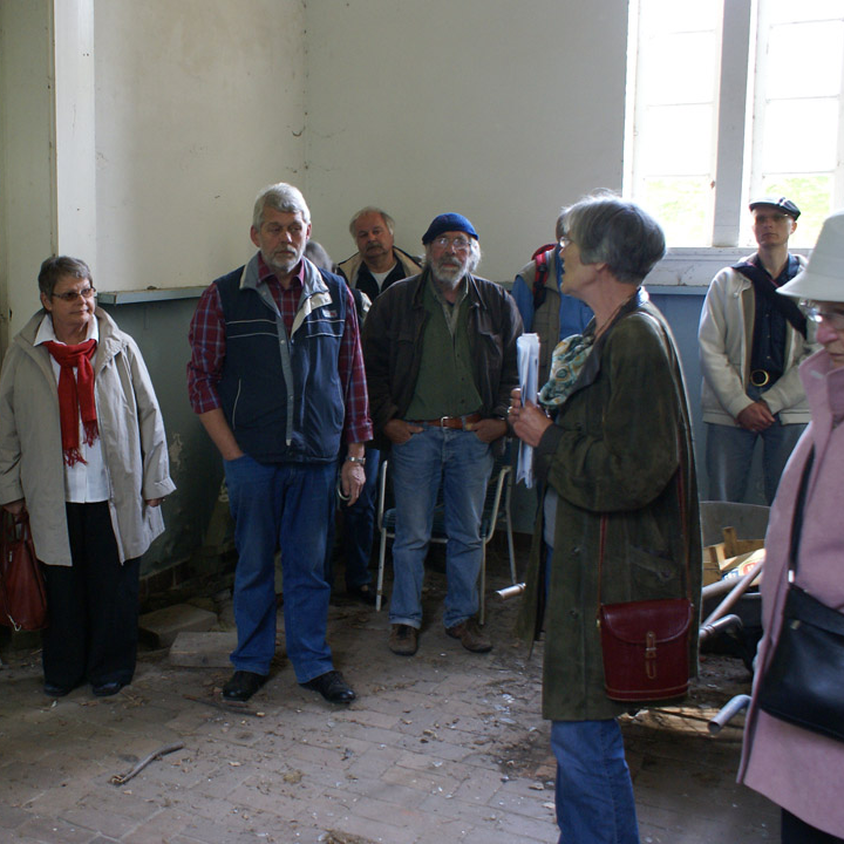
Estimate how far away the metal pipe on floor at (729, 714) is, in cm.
327.5
